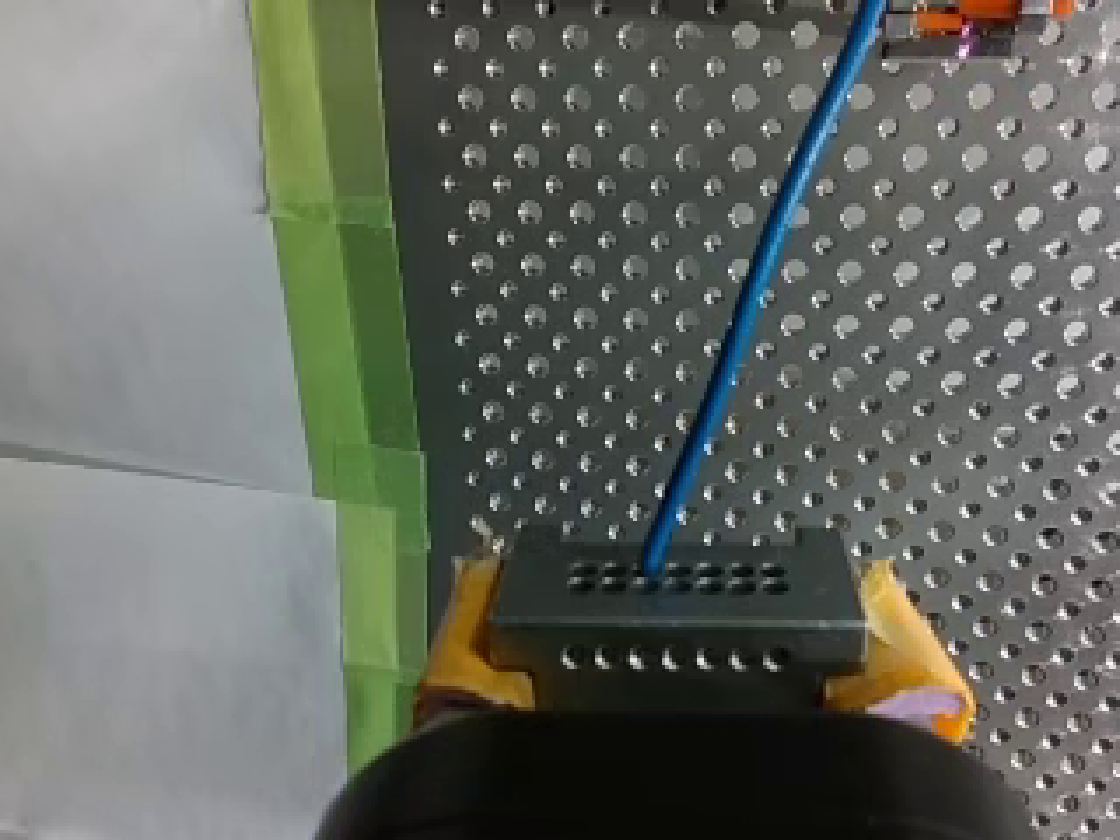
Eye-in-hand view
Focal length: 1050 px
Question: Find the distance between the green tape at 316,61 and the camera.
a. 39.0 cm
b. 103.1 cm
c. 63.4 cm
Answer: a

